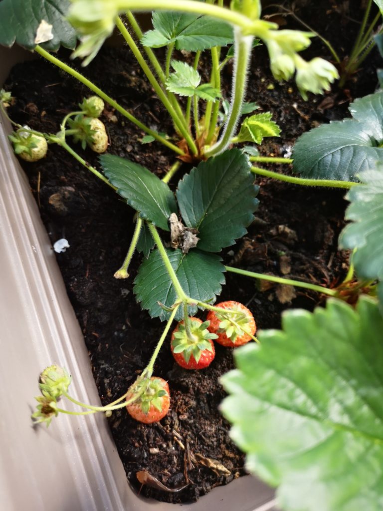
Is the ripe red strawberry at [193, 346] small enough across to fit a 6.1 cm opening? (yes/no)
Yes
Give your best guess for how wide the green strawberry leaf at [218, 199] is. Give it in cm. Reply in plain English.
The span of the green strawberry leaf at [218, 199] from edge to edge is 4.7 cm.
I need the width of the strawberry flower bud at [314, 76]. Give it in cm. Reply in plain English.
The strawberry flower bud at [314, 76] is roughly 1.5 cm across.
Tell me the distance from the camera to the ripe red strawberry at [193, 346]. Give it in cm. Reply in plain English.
From the look of it, the ripe red strawberry at [193, 346] is 27.4 cm from the camera.
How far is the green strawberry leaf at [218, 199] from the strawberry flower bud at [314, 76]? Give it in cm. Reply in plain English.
Measured in 3D, the distance from the green strawberry leaf at [218, 199] to the strawberry flower bud at [314, 76] is 13.1 cm.
